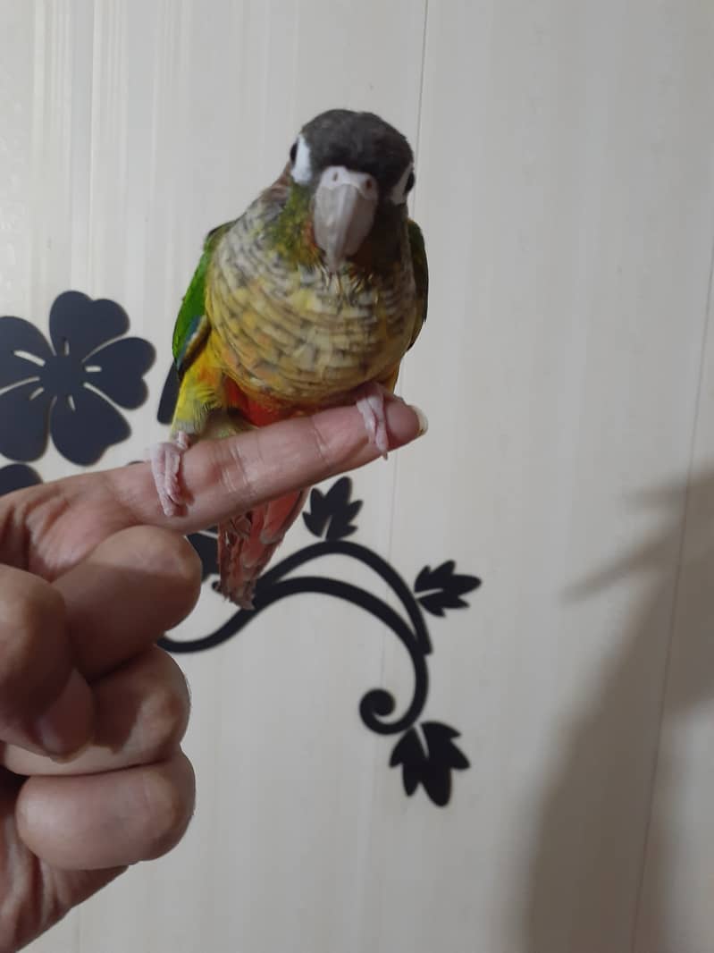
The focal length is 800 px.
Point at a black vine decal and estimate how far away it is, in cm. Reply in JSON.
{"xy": [404, 625], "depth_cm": 34.9}
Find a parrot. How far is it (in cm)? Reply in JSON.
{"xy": [298, 315], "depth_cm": 20.1}
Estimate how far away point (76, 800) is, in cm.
18.8
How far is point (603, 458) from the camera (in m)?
0.337
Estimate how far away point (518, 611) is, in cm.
35.0
